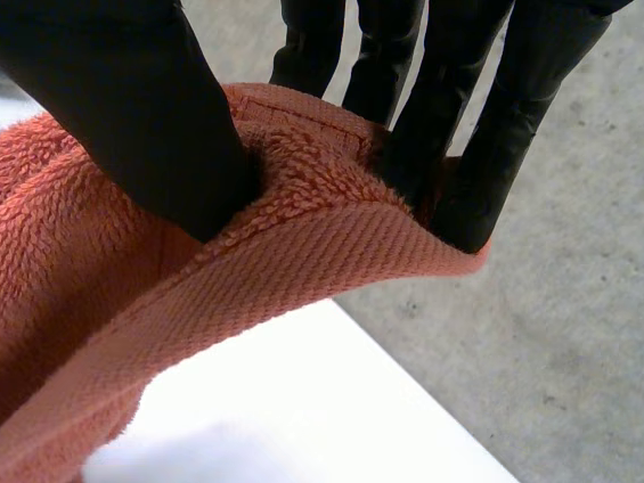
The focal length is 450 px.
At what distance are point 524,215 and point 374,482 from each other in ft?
1.20

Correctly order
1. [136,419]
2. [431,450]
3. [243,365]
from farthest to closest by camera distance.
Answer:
[431,450] > [243,365] > [136,419]

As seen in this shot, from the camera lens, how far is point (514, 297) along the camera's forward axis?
572 millimetres

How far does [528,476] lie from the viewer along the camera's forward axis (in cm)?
56.8

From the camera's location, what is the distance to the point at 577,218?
539 mm

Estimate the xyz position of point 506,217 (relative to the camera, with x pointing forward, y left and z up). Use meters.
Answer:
(0.575, -0.237, 0.031)

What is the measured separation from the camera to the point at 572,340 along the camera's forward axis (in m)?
0.54

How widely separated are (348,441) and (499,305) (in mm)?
281

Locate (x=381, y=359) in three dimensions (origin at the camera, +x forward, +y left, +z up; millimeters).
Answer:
(616, -81, -162)

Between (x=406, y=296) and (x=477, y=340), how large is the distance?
0.11 m

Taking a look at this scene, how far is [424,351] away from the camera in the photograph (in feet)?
2.05

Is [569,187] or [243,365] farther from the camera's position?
[569,187]

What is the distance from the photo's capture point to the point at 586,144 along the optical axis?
0.53 m

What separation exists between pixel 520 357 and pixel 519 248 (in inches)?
5.46

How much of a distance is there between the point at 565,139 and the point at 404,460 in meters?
0.42

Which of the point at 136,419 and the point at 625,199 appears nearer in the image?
the point at 136,419

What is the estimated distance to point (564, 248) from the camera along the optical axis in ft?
1.79

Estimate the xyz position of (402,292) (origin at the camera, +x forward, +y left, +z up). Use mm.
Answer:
(640, -115, -72)

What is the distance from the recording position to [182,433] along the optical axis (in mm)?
316

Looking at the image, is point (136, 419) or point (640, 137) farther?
point (640, 137)

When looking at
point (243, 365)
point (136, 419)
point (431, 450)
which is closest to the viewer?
point (136, 419)

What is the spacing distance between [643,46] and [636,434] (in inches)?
17.63

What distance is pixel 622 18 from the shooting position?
20.27 inches
